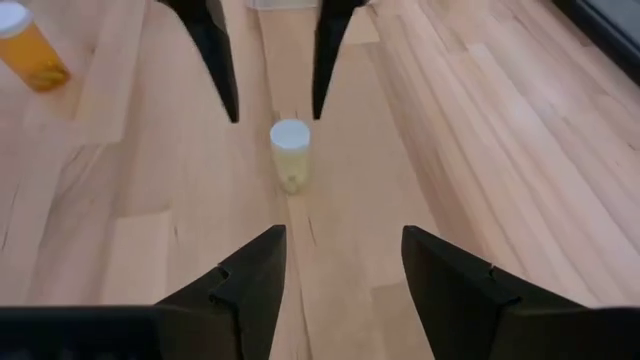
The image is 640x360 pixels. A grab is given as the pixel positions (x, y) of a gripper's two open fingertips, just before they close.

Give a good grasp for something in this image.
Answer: [[259, 162], [324, 157]]

